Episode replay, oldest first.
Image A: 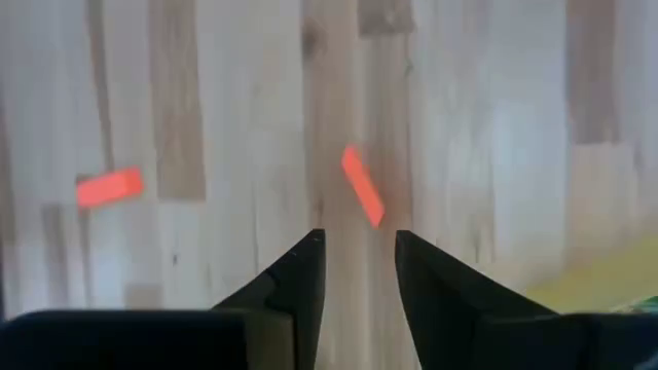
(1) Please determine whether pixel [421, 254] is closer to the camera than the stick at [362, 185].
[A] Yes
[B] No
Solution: A
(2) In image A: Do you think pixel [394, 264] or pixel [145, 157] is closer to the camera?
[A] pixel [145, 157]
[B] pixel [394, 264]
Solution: B
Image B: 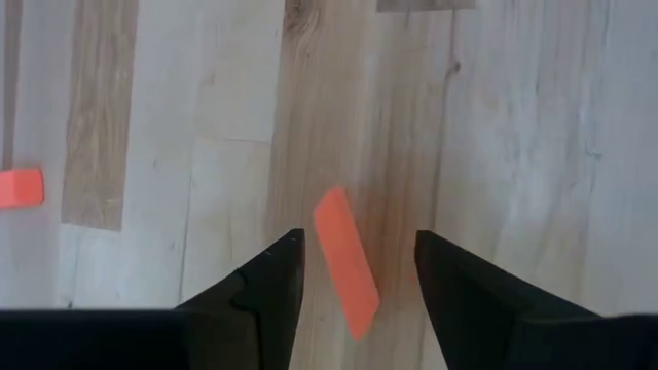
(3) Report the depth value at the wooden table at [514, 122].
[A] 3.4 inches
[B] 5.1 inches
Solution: B
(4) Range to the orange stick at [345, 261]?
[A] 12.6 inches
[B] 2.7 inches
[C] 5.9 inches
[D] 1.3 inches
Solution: C
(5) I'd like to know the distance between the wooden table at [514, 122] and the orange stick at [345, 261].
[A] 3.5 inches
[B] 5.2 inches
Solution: A
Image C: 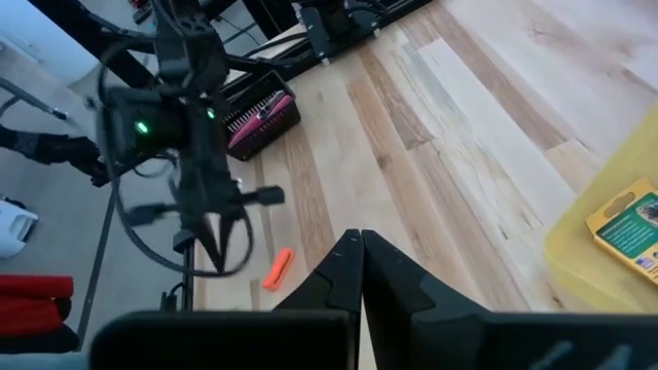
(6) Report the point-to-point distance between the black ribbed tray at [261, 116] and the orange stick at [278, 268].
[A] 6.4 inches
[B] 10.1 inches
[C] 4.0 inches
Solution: B
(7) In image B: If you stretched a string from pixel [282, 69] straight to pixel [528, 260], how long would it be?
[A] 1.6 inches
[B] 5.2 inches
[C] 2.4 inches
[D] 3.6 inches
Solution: B
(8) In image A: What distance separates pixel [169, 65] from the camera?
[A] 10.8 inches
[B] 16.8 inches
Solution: A
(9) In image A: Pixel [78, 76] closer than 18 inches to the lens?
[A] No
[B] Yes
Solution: B
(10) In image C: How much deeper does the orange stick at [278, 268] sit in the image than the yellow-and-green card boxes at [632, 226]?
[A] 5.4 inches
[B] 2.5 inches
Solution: A
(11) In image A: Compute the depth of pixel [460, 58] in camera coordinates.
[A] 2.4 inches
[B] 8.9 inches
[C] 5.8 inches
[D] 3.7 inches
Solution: B
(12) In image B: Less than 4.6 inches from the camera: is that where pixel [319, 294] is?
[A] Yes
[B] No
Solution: B
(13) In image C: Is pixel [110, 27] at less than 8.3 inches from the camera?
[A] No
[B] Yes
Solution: A
